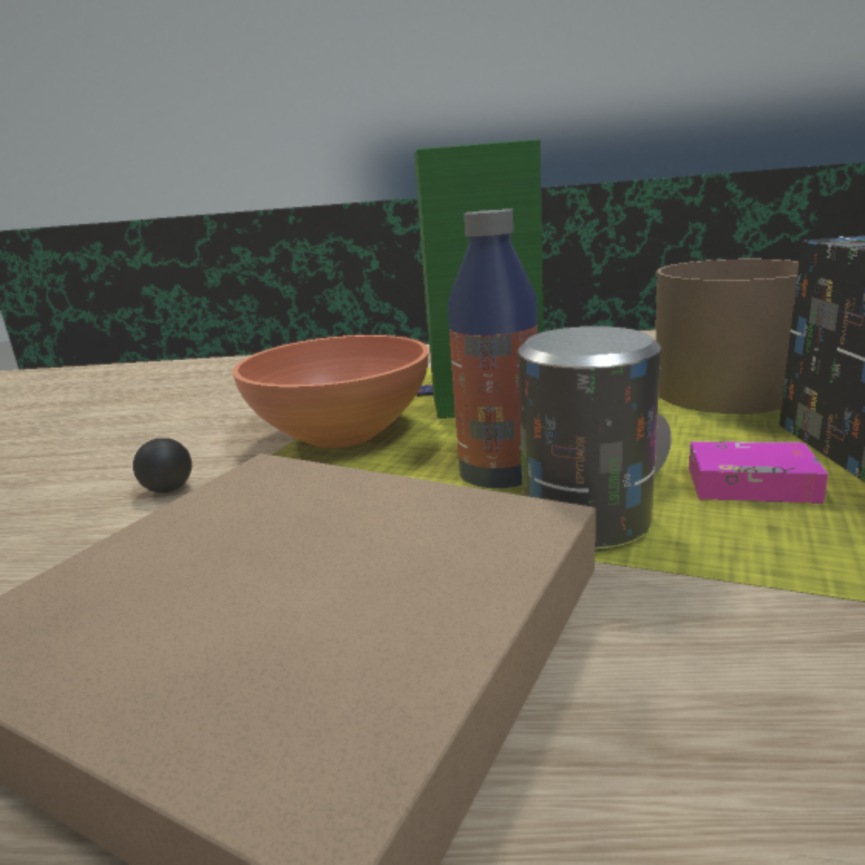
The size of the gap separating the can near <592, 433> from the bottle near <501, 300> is 2.7cm.
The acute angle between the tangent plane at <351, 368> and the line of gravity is 30°.
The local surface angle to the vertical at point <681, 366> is 3°.
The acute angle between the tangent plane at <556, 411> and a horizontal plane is 90°.
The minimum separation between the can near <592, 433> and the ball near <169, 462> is 24.2cm.
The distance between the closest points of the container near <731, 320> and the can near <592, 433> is 17.6cm.
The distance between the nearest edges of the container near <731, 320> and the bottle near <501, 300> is 16.2cm.
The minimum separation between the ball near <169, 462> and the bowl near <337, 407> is 5.6cm.
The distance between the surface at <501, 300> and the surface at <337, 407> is 14.6cm.
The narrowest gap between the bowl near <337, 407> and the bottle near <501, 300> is 4.8cm.
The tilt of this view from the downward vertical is 69°.
